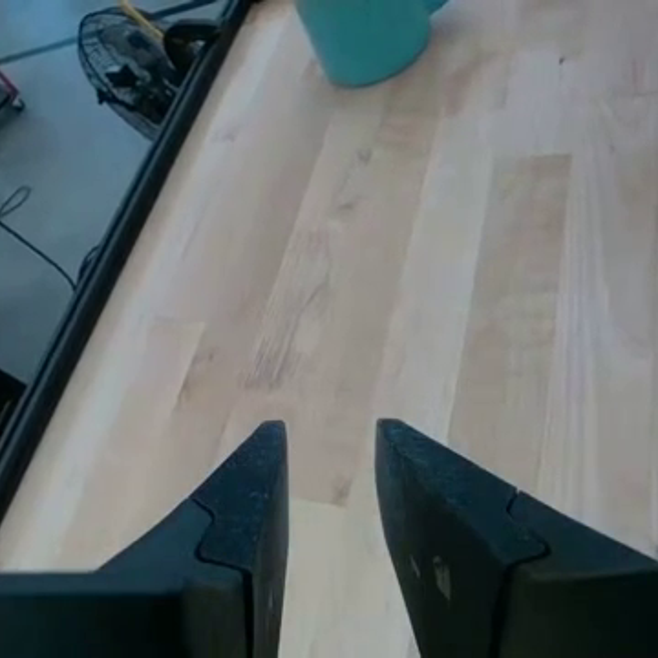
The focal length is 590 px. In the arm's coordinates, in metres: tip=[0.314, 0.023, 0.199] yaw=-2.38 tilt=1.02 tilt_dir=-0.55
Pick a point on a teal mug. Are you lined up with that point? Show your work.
Teal mug: at (368, 39)
Going straight down, the gripper lands at: (472, 626)
Error right in the picture: about 0.004 m
Error up in the picture: about 0.420 m
Picture right, in the arm's axes = (cos(yaw), sin(yaw)) = (cos(-2.38), sin(-2.38)) = (-0.724, -0.690)
Picture up, in the arm's axes = (-sin(yaw), cos(yaw)) = (0.690, -0.724)
Move = error right * picture right + error up * picture up = 0.004 * (-0.724, -0.690) + 0.420 * (0.690, -0.724) = (0.287, -0.307) m
Target = tip + move = (0.314, 0.023) + (0.287, -0.307) = (0.601, -0.284) m
Distance to move = sqrt(0.287^2 + (-0.307)^2) = 0.420 m
Lined up (within 0.02 m)? 0.420 >= 0.02, so no
